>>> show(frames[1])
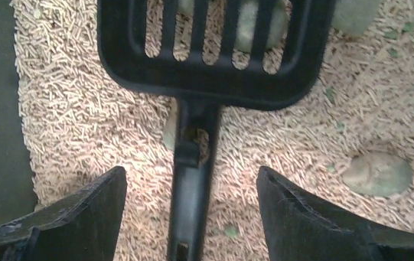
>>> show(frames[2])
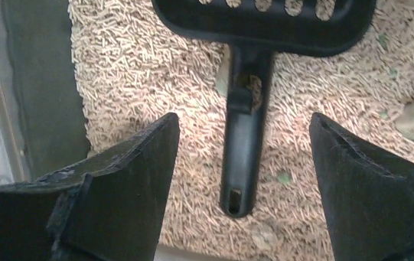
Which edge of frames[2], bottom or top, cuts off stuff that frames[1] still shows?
Top

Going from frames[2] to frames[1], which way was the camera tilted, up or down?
Up

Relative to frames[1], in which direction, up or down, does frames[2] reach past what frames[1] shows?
Down

